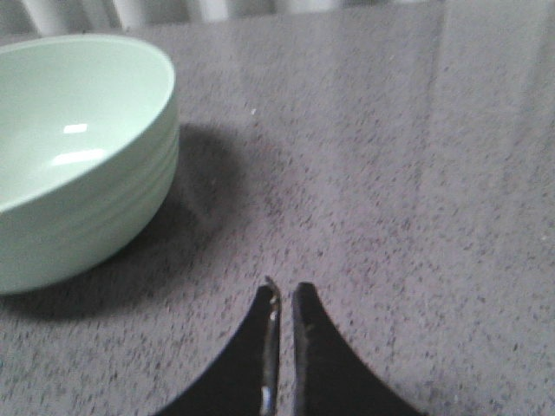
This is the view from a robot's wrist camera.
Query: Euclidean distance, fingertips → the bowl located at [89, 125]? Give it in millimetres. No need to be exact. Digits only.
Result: 275
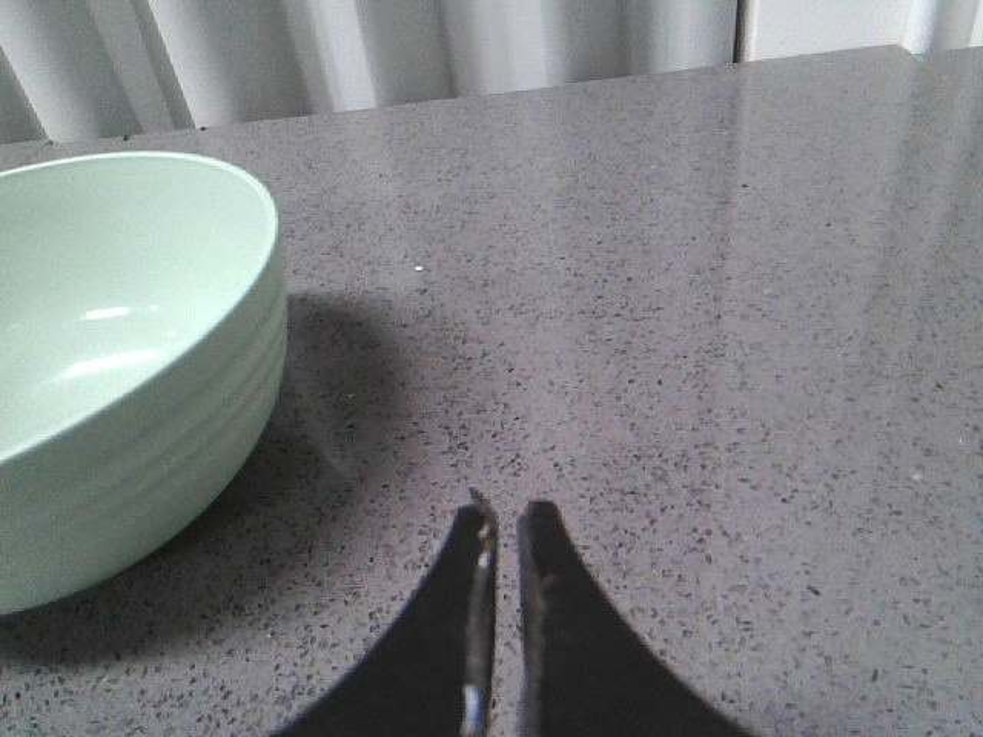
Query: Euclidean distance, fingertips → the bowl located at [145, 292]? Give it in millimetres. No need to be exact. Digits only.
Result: 275
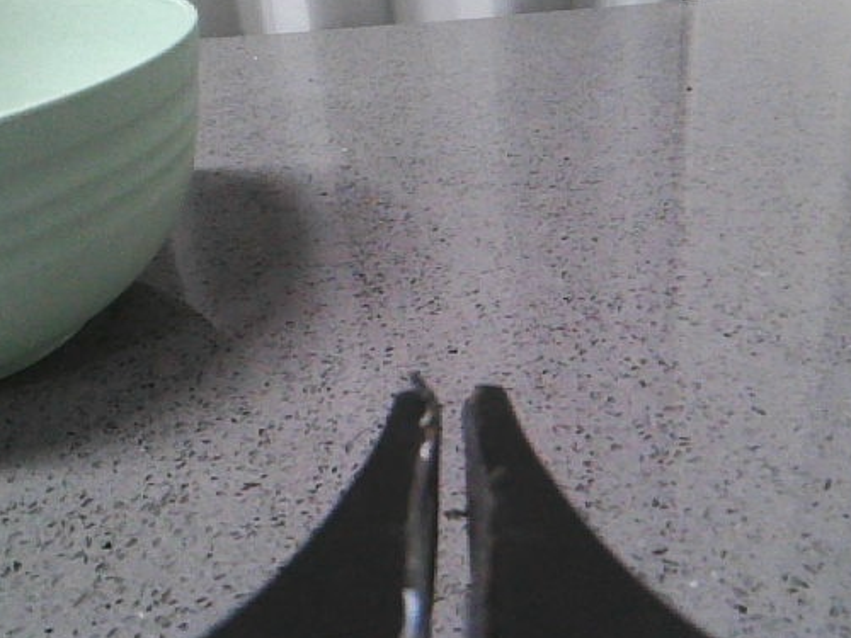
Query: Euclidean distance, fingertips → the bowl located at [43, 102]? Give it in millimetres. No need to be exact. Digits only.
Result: 141
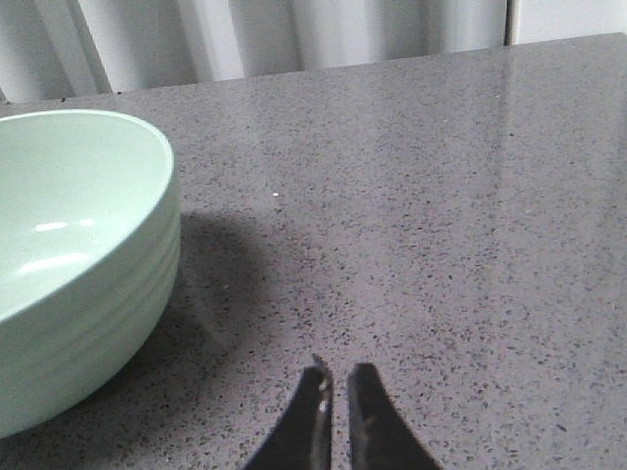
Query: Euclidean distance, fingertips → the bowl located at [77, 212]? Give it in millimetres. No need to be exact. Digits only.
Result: 276
